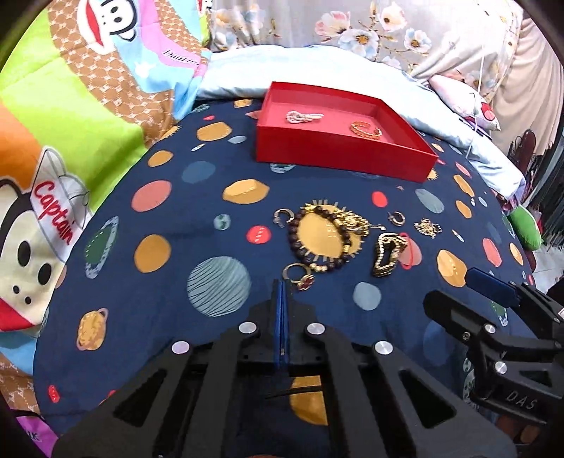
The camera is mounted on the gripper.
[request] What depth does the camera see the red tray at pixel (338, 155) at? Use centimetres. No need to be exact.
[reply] 24
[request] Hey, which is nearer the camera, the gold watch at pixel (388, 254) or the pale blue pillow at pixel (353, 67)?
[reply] gold watch
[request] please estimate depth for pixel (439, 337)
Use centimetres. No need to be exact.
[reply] 13
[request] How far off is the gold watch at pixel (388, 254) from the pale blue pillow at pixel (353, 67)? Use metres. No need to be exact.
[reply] 0.99
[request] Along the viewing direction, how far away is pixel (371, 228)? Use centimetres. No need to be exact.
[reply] 20
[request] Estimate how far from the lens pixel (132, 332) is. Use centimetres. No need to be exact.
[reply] 12
